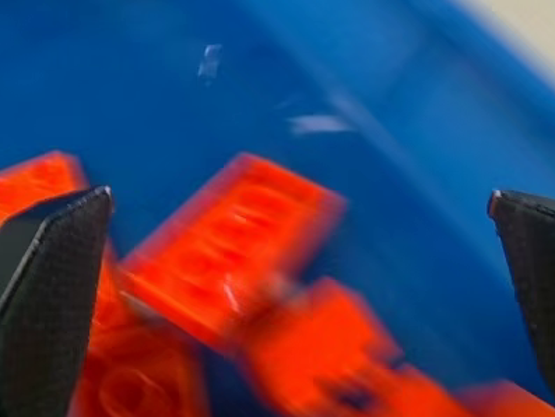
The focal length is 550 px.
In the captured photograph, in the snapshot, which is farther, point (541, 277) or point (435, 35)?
point (435, 35)

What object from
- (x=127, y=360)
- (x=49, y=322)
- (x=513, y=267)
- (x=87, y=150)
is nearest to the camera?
(x=49, y=322)

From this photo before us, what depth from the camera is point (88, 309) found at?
9.0 centimetres

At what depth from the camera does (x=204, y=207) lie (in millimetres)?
153

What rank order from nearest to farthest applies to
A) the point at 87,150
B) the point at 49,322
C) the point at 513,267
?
1. the point at 49,322
2. the point at 513,267
3. the point at 87,150

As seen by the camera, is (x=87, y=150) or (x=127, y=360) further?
(x=87, y=150)

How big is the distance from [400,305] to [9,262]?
12.5cm

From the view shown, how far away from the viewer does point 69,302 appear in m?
0.080

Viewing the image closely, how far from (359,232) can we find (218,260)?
54 millimetres

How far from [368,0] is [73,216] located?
4.67 inches

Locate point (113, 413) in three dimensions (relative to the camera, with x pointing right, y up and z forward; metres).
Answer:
(-0.039, -0.048, 0.130)

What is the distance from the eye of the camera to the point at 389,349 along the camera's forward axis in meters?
0.161

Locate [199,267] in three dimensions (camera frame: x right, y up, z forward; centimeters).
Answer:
(-2.0, -1.5, 14.3)

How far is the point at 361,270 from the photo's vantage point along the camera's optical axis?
0.569 ft

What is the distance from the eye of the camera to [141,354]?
13.7 centimetres

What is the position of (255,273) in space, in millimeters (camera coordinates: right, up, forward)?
(-6, -17, 145)

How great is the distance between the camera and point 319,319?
5.71 inches

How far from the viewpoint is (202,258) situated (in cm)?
14.5

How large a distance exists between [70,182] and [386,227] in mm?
101

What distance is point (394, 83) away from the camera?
17.5cm

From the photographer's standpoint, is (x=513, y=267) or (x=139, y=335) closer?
(x=513, y=267)

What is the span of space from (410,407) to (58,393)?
0.094 metres

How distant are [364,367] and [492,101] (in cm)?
7.6
